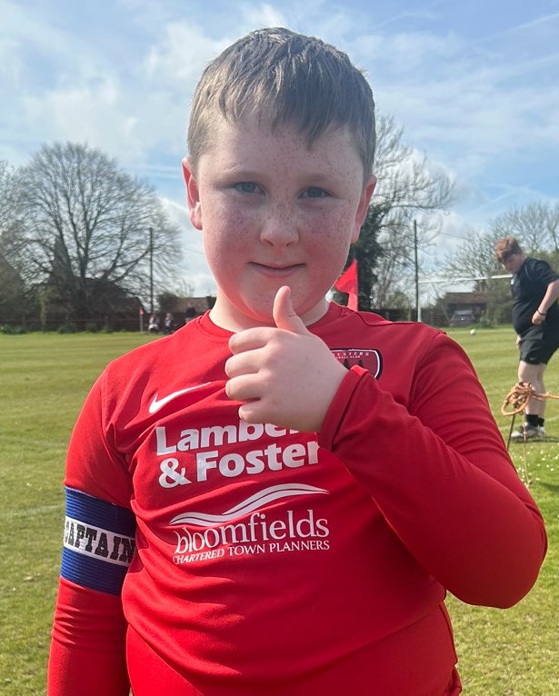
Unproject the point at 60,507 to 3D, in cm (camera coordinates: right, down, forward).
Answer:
(-154, 112, 454)

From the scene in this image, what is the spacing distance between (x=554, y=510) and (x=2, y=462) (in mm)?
4617

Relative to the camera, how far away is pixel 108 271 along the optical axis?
4769cm

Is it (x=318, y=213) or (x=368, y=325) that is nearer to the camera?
(x=318, y=213)

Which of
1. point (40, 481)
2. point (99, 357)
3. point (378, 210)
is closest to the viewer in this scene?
point (40, 481)

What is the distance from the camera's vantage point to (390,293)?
39219 mm

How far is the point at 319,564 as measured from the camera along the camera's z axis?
3.25 ft

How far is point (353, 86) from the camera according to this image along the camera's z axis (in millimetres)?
1126

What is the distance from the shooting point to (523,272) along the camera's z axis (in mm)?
7285

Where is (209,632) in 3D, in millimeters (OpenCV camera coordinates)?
(-108, 439, 997)

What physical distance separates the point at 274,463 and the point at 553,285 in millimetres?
6519

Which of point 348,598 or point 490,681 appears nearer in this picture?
point 348,598

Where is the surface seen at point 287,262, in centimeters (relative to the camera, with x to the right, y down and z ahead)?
(1, -14, 104)

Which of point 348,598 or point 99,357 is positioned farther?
point 99,357

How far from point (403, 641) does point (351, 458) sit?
354mm

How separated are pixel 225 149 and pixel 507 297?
40.2 metres

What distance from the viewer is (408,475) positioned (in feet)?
2.78

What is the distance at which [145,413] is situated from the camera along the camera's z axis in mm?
1189

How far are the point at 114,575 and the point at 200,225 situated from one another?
70 centimetres

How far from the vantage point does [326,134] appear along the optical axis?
105cm

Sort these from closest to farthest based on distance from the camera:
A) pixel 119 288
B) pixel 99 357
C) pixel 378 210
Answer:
pixel 99 357, pixel 378 210, pixel 119 288

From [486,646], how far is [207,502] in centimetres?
209

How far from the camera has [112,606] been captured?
1266 millimetres
